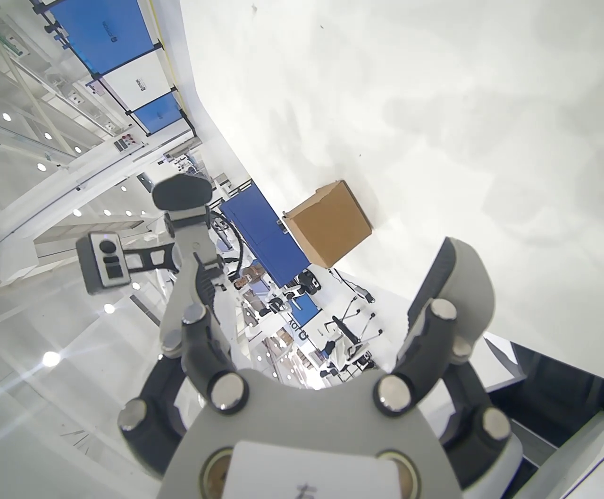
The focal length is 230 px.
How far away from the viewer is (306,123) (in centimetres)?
27.9

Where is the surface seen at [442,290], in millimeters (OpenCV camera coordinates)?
(47, 18, 81)

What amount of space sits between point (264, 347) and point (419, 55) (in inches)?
210.87

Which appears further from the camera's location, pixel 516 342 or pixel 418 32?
pixel 516 342

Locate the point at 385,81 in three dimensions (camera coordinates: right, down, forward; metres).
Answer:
(0.054, -0.115, 0.161)

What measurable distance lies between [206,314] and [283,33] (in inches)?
10.32

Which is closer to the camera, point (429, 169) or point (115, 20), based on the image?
point (429, 169)

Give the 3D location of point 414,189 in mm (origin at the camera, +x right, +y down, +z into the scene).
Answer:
(93, -46, 203)

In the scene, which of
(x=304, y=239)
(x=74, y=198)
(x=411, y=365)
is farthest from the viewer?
(x=74, y=198)

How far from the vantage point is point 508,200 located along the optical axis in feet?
0.470

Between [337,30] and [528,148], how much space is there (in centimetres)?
15.3

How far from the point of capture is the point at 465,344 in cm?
7.3

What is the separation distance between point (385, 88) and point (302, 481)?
0.209 metres

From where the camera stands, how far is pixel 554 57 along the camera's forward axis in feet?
0.286

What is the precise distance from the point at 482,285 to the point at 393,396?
53 mm

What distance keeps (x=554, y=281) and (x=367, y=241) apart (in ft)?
0.681

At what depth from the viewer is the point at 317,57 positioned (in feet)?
0.650

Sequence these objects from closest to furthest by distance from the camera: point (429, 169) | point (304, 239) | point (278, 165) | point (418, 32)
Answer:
point (418, 32) → point (429, 169) → point (304, 239) → point (278, 165)

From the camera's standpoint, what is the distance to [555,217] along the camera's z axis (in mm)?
126

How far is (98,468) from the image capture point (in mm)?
2576

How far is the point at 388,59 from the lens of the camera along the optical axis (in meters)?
0.149

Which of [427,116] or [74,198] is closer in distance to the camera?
[427,116]

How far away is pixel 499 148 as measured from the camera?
0.130 m
